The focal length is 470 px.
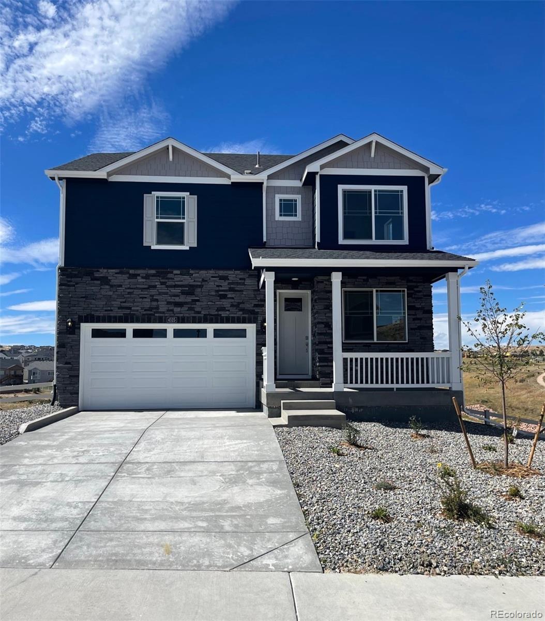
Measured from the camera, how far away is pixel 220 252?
1284 cm

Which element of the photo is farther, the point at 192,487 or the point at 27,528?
the point at 192,487

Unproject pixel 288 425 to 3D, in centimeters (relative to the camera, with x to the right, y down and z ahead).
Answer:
(32, 230, 930)

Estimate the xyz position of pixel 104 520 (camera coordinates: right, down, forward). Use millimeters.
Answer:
(-1754, 2190, 4852)

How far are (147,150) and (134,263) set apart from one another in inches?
121

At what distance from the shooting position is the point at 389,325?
12500mm

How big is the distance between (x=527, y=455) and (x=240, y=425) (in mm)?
5252

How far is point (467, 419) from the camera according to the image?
11641mm

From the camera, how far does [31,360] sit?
923 inches

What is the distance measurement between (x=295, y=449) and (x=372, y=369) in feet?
16.0

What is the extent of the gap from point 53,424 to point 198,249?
5658mm

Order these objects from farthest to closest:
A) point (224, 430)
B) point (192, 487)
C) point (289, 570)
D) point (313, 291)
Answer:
point (313, 291) > point (224, 430) > point (192, 487) > point (289, 570)

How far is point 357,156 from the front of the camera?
500 inches

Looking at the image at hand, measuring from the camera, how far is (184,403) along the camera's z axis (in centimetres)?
1234

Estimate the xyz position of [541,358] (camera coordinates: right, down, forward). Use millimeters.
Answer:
(4081, 725, 7059)

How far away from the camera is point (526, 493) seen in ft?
18.5

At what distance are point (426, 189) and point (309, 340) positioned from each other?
521 cm

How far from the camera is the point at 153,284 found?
12.5 metres

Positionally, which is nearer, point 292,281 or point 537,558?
point 537,558

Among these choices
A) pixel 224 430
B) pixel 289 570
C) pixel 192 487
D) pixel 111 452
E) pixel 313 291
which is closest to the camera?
pixel 289 570

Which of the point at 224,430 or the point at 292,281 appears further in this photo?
the point at 292,281

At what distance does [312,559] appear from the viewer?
13.2 feet

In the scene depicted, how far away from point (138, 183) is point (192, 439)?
7.61m
